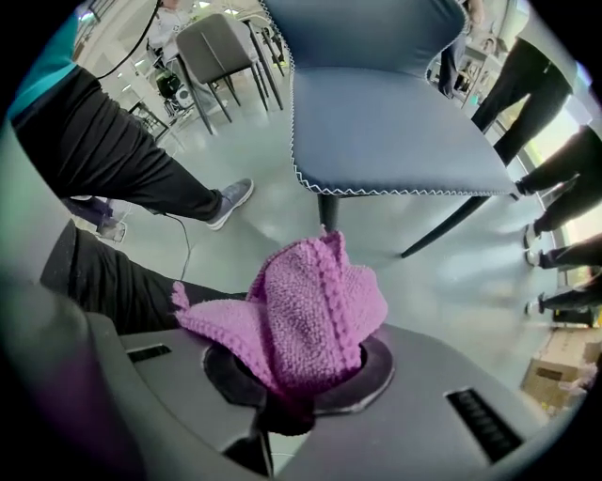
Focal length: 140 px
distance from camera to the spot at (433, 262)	45.8cm.
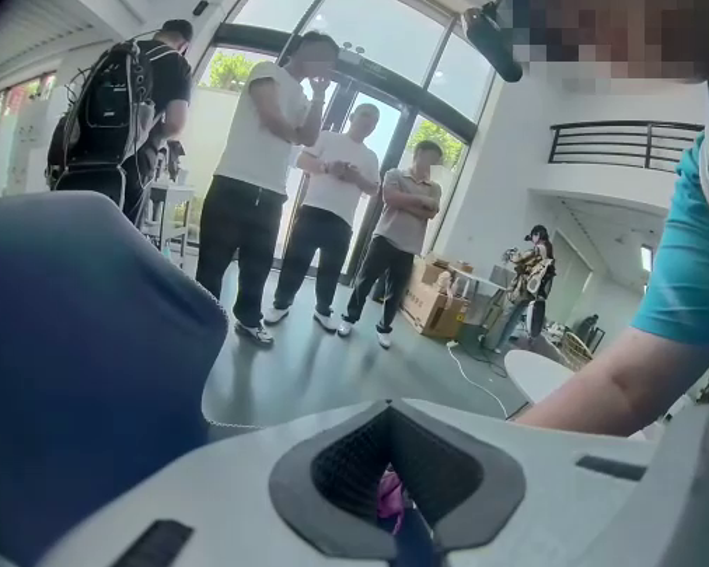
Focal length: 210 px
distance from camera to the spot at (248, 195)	88.8cm.
